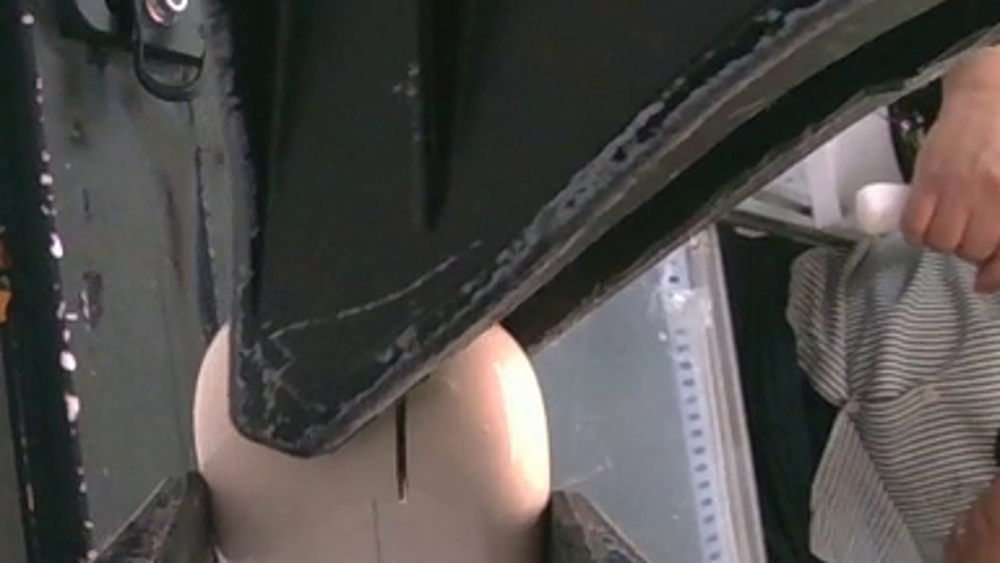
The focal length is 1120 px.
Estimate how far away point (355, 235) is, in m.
0.111
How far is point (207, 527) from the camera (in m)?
0.137
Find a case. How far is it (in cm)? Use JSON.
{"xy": [376, 543], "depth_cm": 13.5}
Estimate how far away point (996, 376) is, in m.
0.966
